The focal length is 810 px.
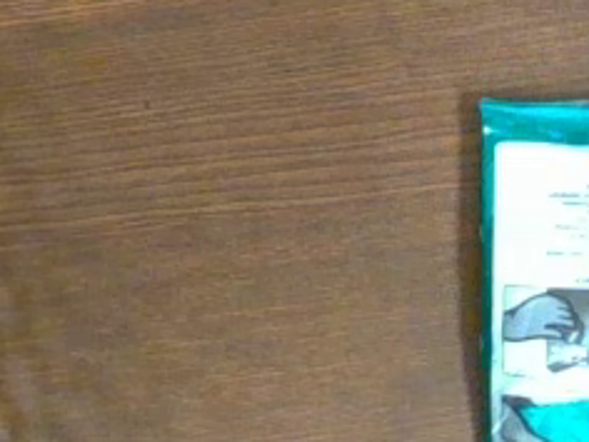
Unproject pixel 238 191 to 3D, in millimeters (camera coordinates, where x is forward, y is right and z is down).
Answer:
(375, -27, -14)

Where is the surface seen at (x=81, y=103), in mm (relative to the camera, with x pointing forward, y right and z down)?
(374, -101, -55)

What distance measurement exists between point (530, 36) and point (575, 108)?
0.131ft

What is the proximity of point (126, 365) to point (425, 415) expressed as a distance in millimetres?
139

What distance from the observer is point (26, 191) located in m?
0.374

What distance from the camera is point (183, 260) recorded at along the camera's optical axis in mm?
375

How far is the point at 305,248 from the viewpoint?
14.80 inches

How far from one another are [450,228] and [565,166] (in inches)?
2.22

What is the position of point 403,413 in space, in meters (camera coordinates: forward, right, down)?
(0.378, 0.048, 0.087)

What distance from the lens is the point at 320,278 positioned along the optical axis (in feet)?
1.235

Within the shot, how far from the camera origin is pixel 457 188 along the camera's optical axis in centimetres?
37.7

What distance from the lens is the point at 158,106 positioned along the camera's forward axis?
37.4cm

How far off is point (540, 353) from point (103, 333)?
194mm

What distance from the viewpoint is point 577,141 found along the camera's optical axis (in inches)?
14.21

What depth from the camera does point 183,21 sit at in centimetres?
37.4

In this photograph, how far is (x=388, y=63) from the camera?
14.81 inches

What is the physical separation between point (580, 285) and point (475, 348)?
5.4 centimetres

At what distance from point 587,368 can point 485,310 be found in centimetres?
4.8
